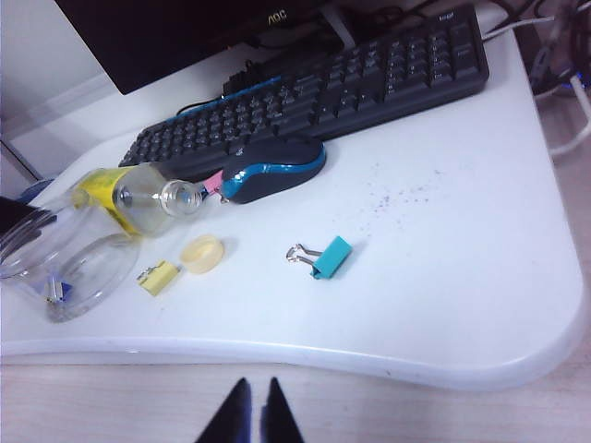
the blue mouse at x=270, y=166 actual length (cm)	9.2
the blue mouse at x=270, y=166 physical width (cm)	4.5
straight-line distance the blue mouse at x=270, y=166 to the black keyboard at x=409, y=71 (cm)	14.9
